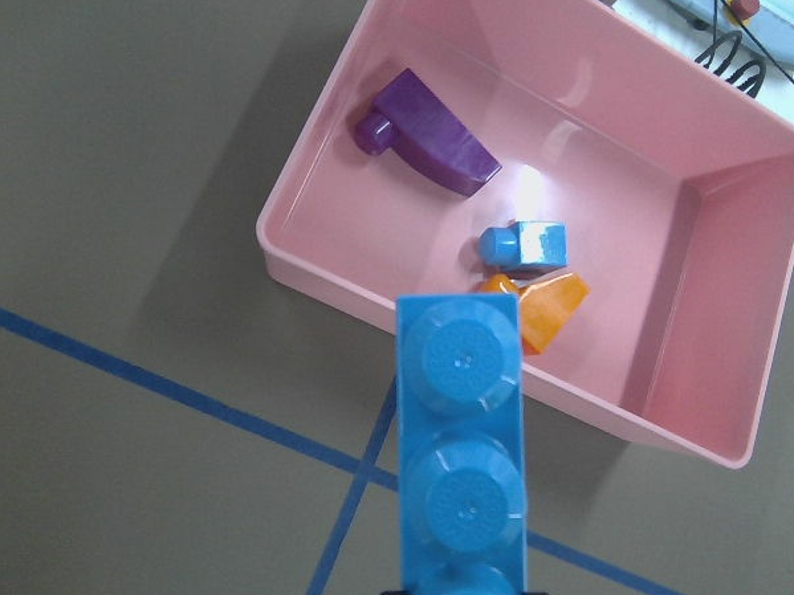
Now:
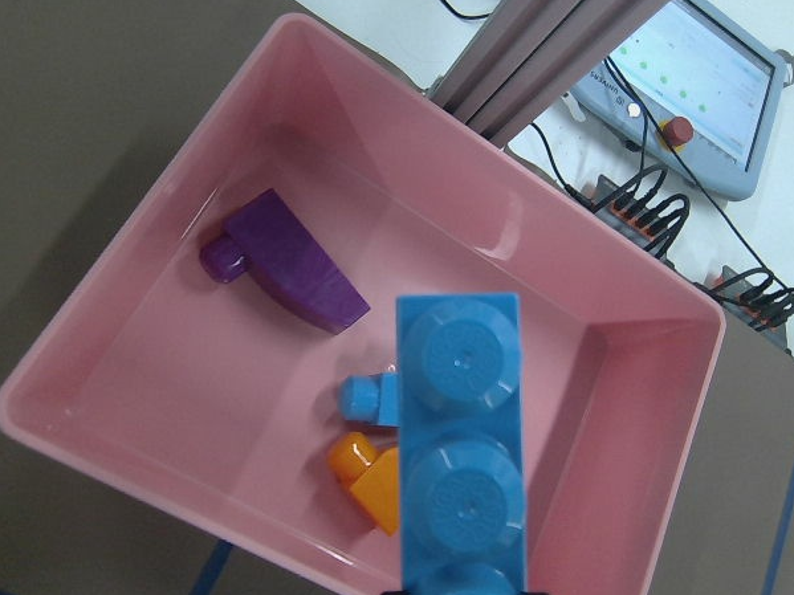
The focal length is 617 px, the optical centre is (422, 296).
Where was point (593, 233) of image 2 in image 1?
[697, 78]
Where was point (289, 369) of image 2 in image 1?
[435, 227]
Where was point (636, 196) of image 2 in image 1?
[711, 68]
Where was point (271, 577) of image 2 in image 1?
hidden
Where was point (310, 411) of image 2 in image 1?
[456, 262]
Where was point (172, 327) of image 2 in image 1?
[338, 197]
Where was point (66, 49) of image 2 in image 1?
out of view
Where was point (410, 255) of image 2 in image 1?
[522, 125]
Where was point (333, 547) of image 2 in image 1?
hidden
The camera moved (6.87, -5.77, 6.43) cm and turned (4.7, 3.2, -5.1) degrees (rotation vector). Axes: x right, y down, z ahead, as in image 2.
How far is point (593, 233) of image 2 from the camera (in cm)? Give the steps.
Match in image 1: (697, 78)
Lens distortion: small
Corrected for the turn = (697, 78) rotated by (-4.7, -3.2, 5.1) degrees = (666, 160)
Disparity in x = 666 - 593 = 73 px
Pixels from centre = 666 - 422 = 244 px
Depth = (focal length * move right - pixels from centre * move ahead) / disparity = (617 * 6.87 - 244 * 6.43) / 73 = (4238.79 - 1568.92) / 73 = 2669.87 / 73 = 36.6 cm
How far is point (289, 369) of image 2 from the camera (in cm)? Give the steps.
Match in image 1: (435, 227)
Lens distortion: small
Corrected for the turn = (435, 227) rotated by (-4.7, -3.2, 5.1) degrees = (404, 278)
Disparity in x = 404 - 289 = 115 px
Pixels from centre = 404 - 422 = -18 px
Depth = (focal length * move right - pixels from centre * move ahead) / disparity = (617 * 6.87 - (-18) * 6.43) / 115 = (4238.79 - (-115.74)) / 115 = 4354.53 / 115 = 37.9 cm
